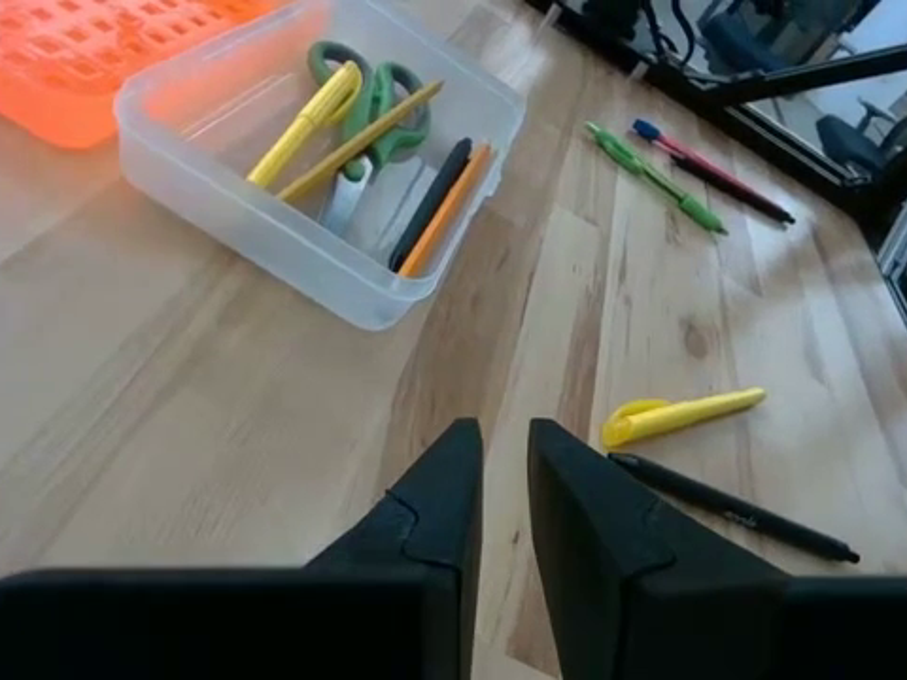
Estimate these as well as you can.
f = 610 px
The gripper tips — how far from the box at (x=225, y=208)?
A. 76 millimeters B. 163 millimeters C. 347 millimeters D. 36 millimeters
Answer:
B
